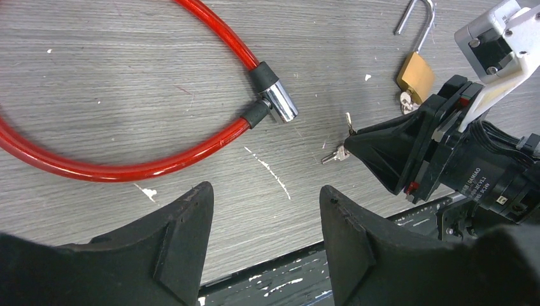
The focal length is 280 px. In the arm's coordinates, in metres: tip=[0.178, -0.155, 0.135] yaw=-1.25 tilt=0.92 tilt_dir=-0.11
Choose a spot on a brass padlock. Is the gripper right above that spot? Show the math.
Brass padlock: at (415, 76)
Where the gripper would land: (203, 166)
Offset right in the picture ≈ 0.274 m
Offset up in the picture ≈ 0.105 m
Picture right, in the arm's axes = (cos(yaw), sin(yaw)) = (cos(-1.25), sin(-1.25)) = (0.315, -0.949)
Picture up, in the arm's axes = (-sin(yaw), cos(yaw)) = (0.949, 0.315)
Move = offset right · picture right + offset up · picture up = 0.274 · (0.315, -0.949) + 0.105 · (0.949, 0.315) = (0.186, -0.227) m
New position = tip + move = (0.178, -0.155) + (0.186, -0.227) = (0.364, -0.382) m
Distance to move = √(0.186² + (-0.227)²) = 0.293 m
Lined up (within 0.02 m)? 0.293 ≥ 0.02, so no
